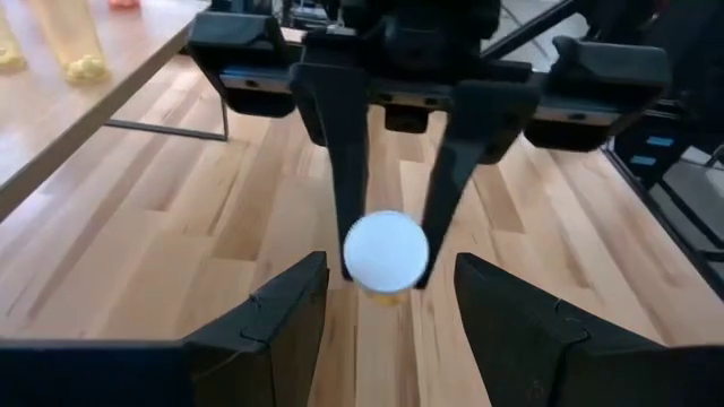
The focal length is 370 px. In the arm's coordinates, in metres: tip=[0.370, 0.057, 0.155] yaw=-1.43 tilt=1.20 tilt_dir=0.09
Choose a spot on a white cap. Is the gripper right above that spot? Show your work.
White cap: at (385, 249)
Spot straight below the gripper: (398, 270)
Gap right in the picture ≈ -0.006 m
Gap up in the picture ≈ 0.000 m
Picture right, in the arm's axes = (cos(yaw), sin(yaw)) = (cos(-1.43), sin(-1.43)) = (0.140, -0.990)
Picture up, in the arm's axes = (-sin(yaw), cos(yaw)) = (0.990, 0.140)
Move = gap right * picture right + gap up * picture up = -0.006 * (0.140, -0.990) + 0.000 * (0.990, 0.140) = (-0.001, 0.006) m
Target = tip + move = (0.370, 0.057) + (-0.001, 0.006) = (0.369, 0.063) m
Distance to move = sqrt((-0.001)^2 + 0.006^2) = 0.006 m
Lined up (within 0.02 m)? 0.006 < 0.02, so yes
